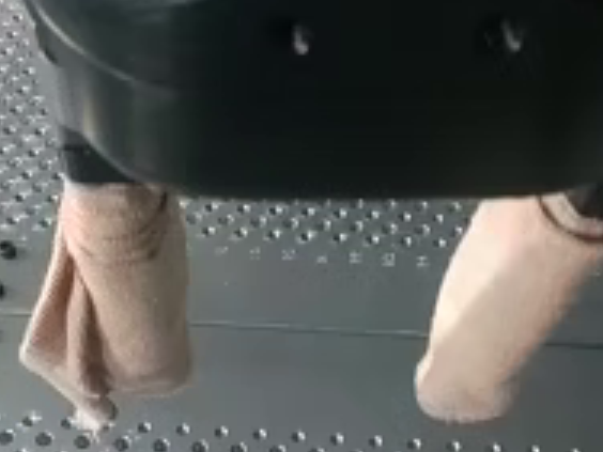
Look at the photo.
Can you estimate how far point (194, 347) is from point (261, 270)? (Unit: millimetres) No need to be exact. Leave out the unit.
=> 67
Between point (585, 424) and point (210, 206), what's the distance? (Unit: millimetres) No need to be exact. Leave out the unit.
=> 255
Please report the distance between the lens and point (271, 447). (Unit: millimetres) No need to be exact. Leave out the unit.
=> 492
